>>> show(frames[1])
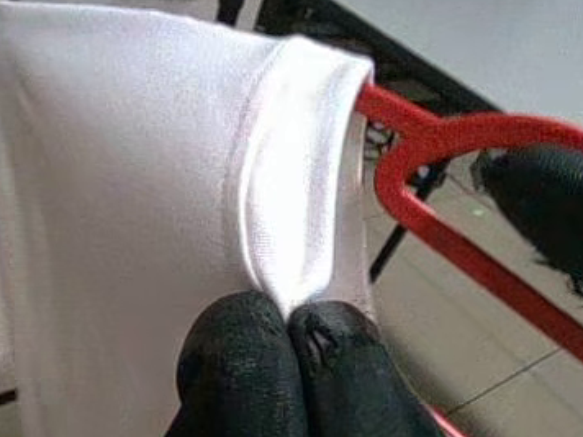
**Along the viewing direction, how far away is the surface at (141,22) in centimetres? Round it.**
Somewhere near 14 cm.

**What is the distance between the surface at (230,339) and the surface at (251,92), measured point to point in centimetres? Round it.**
I'd say 5 cm.

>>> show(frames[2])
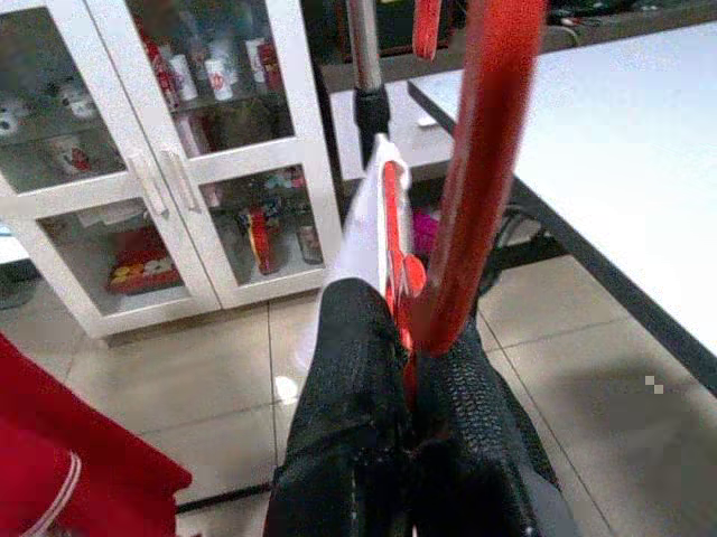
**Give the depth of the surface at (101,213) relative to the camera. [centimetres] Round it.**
That's 100 cm.

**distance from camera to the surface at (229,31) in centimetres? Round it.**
84 cm or so.

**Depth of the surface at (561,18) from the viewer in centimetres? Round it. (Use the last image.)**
Roughly 91 cm from the viewpoint.

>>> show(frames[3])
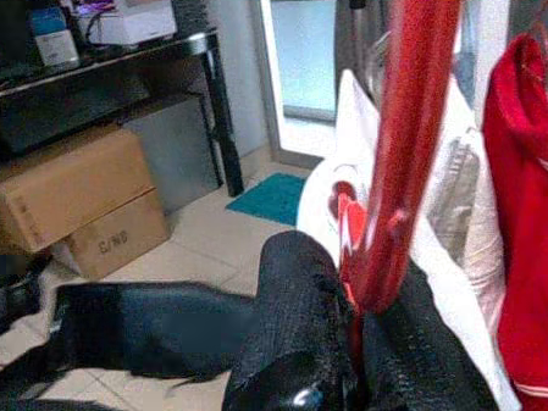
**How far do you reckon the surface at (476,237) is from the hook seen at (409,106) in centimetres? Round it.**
Estimated: 51 cm.

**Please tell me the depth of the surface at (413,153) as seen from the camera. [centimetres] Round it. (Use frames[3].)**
Around 6 cm.

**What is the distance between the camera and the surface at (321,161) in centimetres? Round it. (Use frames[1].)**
Estimated at 11 cm.

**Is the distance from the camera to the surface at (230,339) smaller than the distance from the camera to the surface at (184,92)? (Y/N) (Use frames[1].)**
Y

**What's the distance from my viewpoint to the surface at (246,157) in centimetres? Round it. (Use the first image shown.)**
Looks like 11 cm.

